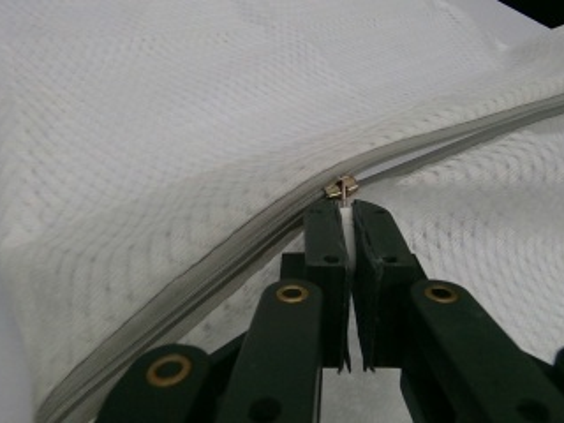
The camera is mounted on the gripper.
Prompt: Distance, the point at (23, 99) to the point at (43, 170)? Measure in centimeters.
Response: Roughly 5.5cm.

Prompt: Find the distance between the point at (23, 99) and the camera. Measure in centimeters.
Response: Roughly 20.5cm.

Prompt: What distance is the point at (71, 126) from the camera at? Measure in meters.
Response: Roughly 0.197m.

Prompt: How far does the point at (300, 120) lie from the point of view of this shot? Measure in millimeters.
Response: Roughly 224mm.

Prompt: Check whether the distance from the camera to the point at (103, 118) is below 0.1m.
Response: No.

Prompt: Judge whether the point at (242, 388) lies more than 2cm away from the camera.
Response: Yes.

